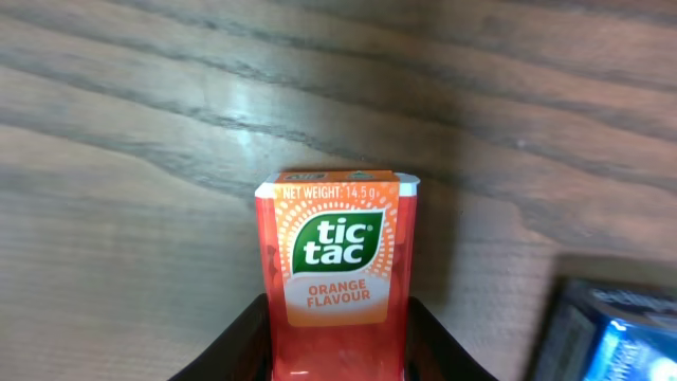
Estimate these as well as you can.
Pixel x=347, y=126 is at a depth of 99 mm.
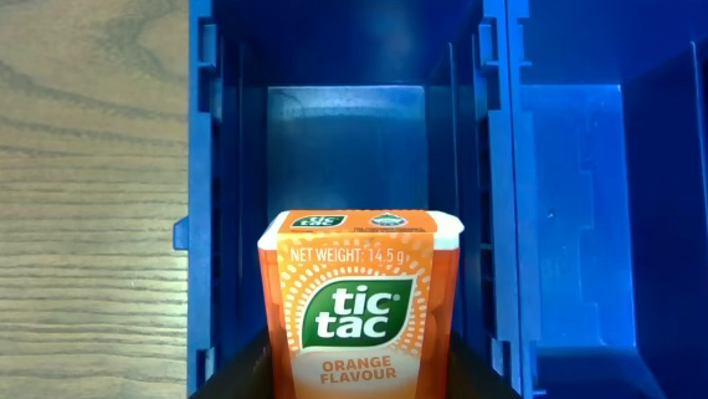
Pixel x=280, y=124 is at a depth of 201 mm.
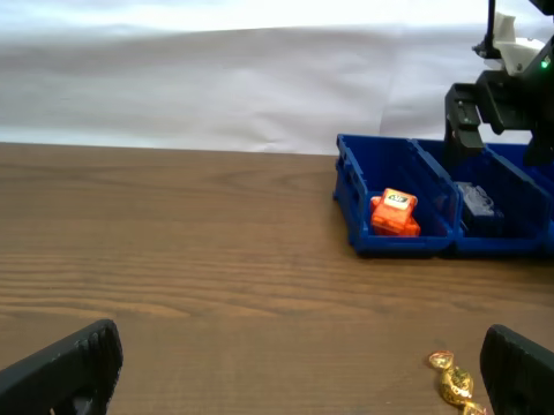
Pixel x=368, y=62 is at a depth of 552 mm.
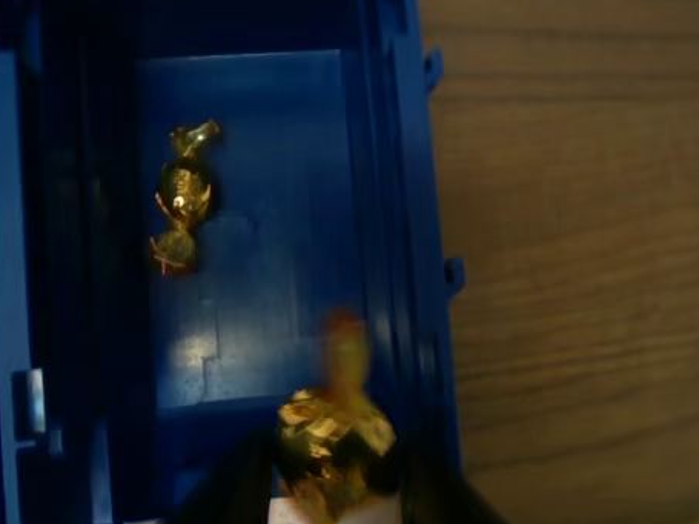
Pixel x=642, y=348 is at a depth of 213 mm.
